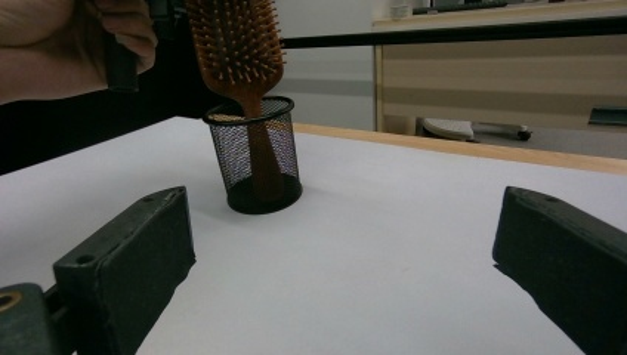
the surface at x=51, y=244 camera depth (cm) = 31
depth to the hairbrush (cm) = 29
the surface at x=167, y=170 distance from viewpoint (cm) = 45
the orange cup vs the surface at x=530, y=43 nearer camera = no orange cup in view
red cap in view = no
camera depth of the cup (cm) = 30
